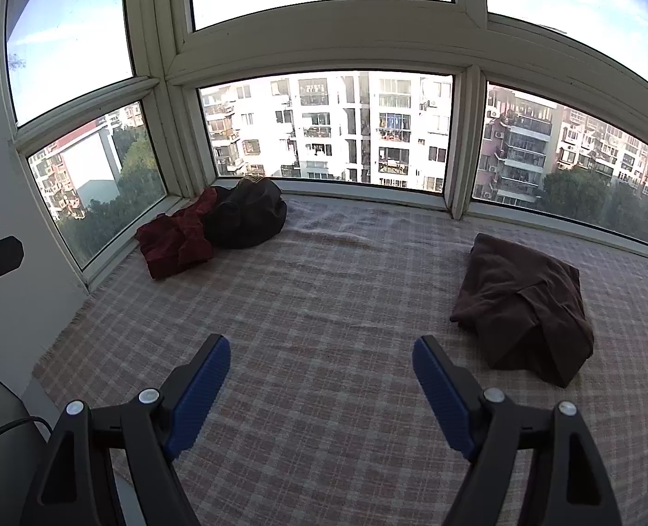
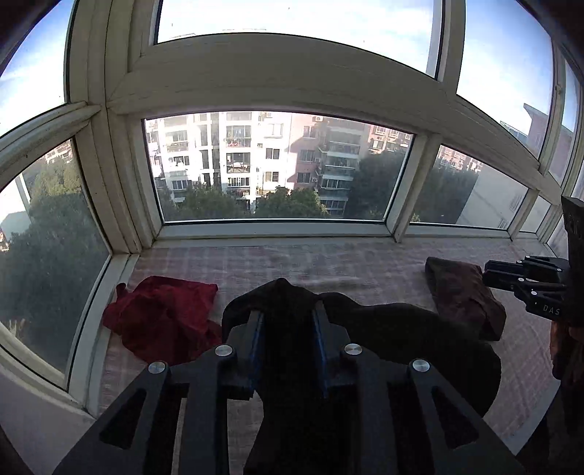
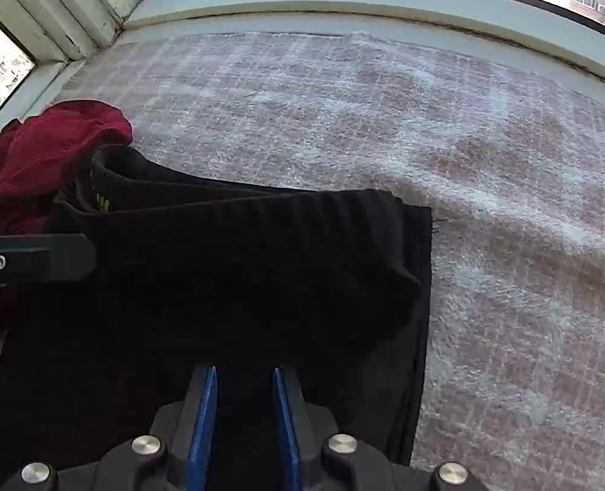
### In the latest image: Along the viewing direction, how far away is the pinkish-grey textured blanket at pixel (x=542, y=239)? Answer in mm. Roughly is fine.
The depth is 141 mm.

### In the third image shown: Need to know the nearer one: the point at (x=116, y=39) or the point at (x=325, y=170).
The point at (x=325, y=170) is in front.

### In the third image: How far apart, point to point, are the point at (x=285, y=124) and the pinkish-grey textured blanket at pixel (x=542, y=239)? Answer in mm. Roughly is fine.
Estimated: 148 mm.

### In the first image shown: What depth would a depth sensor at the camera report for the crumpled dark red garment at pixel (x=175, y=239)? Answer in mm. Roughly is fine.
Estimated at 519 mm.

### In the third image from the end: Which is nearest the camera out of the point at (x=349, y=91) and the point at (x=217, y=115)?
That would be the point at (x=349, y=91).

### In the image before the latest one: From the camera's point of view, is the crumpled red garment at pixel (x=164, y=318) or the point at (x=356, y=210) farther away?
The point at (x=356, y=210) lies farther out.

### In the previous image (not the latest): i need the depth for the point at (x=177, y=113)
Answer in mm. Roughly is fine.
333 mm or so.

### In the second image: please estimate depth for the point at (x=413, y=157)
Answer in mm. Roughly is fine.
The depth is 461 mm.

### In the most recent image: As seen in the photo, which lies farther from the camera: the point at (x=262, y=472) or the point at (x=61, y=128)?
Probably the point at (x=61, y=128).

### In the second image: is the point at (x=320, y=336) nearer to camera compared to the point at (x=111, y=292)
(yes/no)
yes

